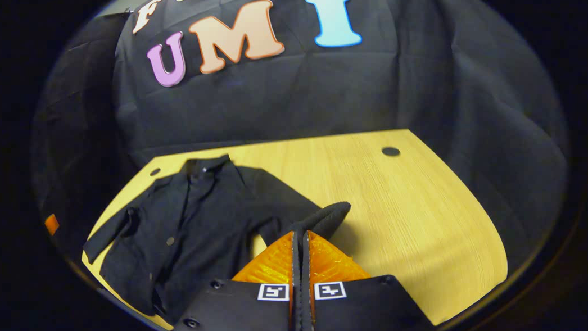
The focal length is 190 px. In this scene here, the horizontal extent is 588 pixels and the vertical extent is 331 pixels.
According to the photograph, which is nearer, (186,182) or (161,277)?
(161,277)

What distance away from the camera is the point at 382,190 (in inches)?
13.24

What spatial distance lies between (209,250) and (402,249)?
311 mm

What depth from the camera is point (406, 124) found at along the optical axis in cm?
58.8

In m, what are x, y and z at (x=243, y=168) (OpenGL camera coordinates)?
(-0.127, -0.008, -0.458)

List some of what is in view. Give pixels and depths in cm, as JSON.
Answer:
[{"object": "table", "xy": [406, 215], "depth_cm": 26.8}]

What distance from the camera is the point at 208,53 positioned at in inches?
21.53

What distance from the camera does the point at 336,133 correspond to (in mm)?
668

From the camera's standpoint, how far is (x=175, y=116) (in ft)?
2.36

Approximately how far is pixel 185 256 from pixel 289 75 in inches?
25.98

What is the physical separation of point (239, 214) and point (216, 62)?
649mm

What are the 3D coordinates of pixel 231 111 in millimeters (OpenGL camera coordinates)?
(-249, 249, -691)

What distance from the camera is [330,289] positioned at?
0.06 metres

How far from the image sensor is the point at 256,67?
1.895 feet

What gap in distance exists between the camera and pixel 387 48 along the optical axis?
0.44 meters

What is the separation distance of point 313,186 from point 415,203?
8.29 inches

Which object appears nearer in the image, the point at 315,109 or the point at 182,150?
the point at 315,109

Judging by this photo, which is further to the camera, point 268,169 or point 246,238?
point 268,169
